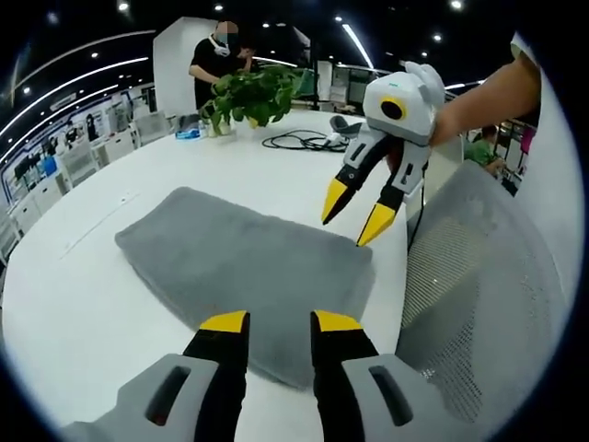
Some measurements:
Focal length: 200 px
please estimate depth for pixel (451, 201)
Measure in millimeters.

228 millimeters.

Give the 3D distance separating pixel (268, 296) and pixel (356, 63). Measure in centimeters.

723.6 centimeters.

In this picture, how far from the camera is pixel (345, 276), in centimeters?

22.7 centimeters.

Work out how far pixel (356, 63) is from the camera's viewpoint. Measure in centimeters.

451.2 centimeters.

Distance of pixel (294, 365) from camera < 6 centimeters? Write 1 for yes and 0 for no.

0

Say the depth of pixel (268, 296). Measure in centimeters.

20.0 centimeters.

